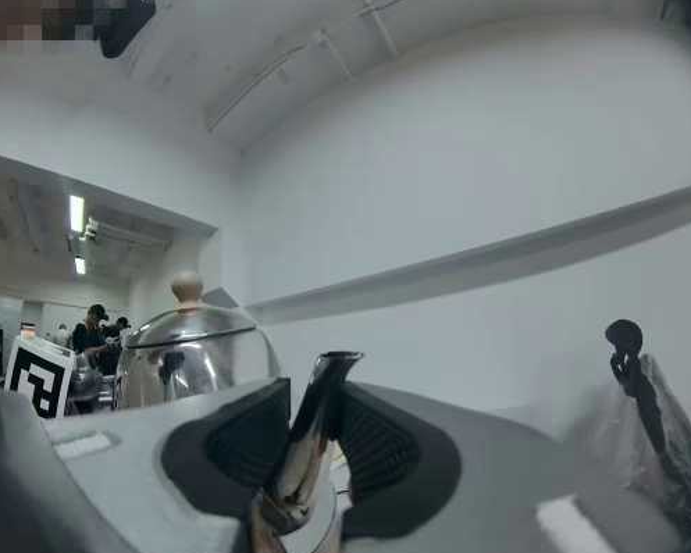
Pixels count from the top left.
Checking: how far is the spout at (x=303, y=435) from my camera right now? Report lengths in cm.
9.6 cm
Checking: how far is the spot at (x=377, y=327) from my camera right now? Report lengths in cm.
106.4 cm
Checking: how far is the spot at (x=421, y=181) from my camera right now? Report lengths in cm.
91.6 cm
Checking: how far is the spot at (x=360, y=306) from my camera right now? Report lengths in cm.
112.4 cm
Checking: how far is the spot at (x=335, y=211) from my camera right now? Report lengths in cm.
111.3 cm
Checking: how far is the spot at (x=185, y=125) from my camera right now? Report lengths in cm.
121.9 cm
